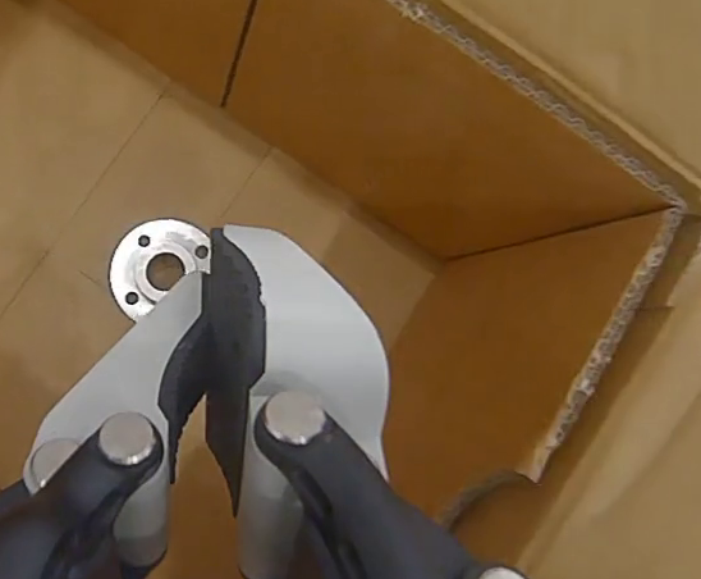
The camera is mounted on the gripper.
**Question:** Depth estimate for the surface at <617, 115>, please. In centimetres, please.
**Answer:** I'd say 18.3 centimetres.

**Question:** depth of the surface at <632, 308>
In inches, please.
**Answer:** Somewhere near 7.7 inches.

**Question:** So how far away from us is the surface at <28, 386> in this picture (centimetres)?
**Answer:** Looks like 27.9 centimetres.

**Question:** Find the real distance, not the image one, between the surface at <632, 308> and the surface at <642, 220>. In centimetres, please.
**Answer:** 2.9 centimetres or so.

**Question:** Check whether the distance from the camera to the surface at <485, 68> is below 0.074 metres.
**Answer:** no

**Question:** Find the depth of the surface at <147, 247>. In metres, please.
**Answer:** Roughly 0.295 metres.

